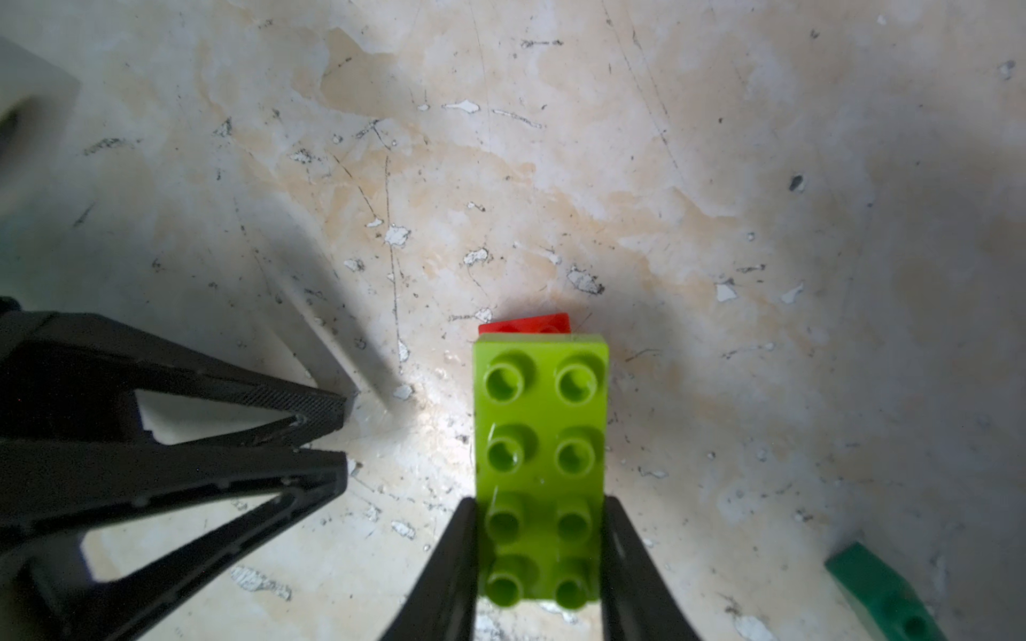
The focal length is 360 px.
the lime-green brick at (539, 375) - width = 3 centimetres
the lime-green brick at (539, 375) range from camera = 8 centimetres
